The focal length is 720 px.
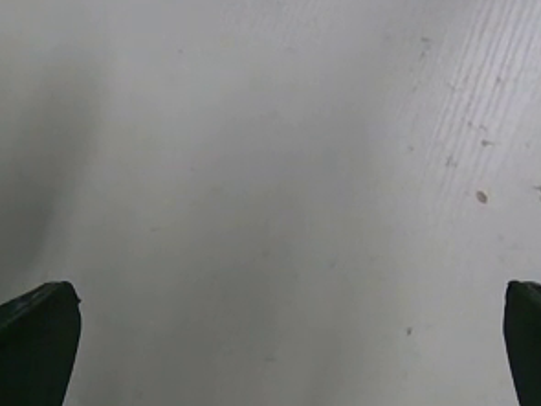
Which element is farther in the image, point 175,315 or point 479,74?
point 175,315

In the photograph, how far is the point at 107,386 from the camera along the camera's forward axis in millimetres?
395

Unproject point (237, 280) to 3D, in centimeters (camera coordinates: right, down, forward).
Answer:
(-1.7, 3.9, 36.8)

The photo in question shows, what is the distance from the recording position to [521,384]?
5.36 inches

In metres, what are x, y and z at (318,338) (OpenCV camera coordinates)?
(0.023, 0.066, 0.348)

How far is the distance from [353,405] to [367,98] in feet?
0.482

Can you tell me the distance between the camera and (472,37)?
1.075 ft

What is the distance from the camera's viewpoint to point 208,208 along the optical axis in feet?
1.239

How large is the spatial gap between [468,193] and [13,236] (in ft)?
0.863

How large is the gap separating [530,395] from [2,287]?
14.30 inches

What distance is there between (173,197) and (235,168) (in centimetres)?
3.9

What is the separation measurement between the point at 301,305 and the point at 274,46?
0.132 meters

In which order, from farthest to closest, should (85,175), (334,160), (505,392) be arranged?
(85,175)
(334,160)
(505,392)

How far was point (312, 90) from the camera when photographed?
358mm

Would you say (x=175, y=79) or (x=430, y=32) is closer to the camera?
(x=430, y=32)

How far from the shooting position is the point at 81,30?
0.418 metres

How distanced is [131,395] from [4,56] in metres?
0.215

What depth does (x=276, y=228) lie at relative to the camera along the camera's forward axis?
1.184ft

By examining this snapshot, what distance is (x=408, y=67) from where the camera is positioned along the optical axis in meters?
0.339

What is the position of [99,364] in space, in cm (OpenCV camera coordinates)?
(-9.3, 8.9, 39.8)

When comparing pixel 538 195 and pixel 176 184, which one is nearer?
pixel 538 195

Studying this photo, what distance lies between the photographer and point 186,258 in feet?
1.249

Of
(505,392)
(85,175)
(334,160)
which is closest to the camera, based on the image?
(505,392)
